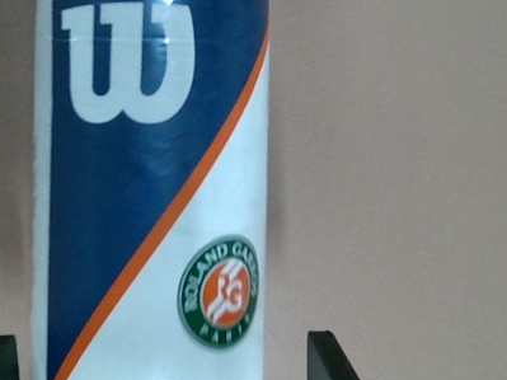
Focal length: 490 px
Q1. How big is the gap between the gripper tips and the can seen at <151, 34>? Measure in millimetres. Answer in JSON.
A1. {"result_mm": 102}

